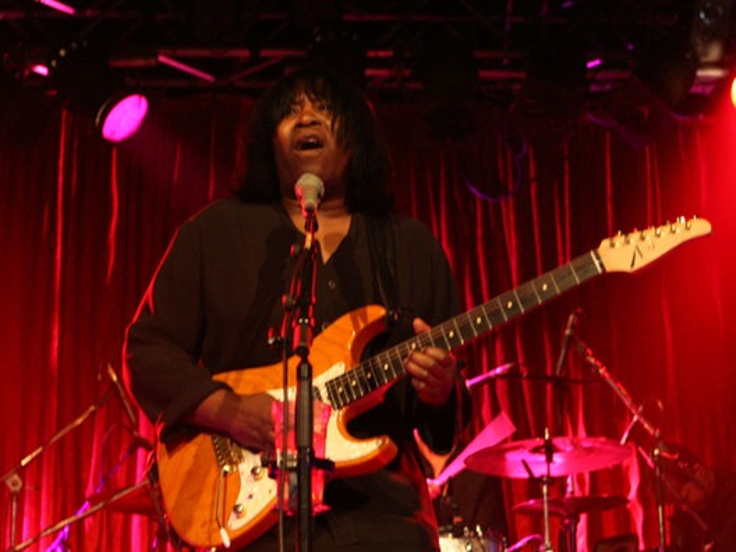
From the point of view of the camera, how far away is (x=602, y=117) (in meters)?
9.27

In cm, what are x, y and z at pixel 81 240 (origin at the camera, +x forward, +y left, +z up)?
(937, 222, 28)

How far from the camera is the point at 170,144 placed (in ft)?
31.1

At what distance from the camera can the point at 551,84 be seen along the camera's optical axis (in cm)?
818

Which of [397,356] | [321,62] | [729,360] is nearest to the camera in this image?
[397,356]

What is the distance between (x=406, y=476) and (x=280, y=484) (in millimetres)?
481

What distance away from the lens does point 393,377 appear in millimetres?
3236

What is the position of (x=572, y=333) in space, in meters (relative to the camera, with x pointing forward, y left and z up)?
(7.30, -1.25, -0.36)

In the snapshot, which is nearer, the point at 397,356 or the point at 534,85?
the point at 397,356

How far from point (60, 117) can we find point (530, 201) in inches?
149

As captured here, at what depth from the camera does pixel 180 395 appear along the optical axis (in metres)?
3.19

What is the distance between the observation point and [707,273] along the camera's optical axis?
937 cm

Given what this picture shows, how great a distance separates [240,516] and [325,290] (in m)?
0.69

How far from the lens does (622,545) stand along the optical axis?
25.4 ft

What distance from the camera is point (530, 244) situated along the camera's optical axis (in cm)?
938

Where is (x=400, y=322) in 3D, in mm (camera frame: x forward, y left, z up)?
(3415, -94, -133)

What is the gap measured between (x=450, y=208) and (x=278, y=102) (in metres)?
5.70

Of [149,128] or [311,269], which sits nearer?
[311,269]

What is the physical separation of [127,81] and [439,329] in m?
5.78

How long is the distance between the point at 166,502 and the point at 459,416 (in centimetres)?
82

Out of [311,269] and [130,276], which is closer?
[311,269]

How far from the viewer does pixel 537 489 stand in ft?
28.7

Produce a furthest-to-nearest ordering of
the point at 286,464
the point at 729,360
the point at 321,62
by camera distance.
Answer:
the point at 729,360 → the point at 321,62 → the point at 286,464
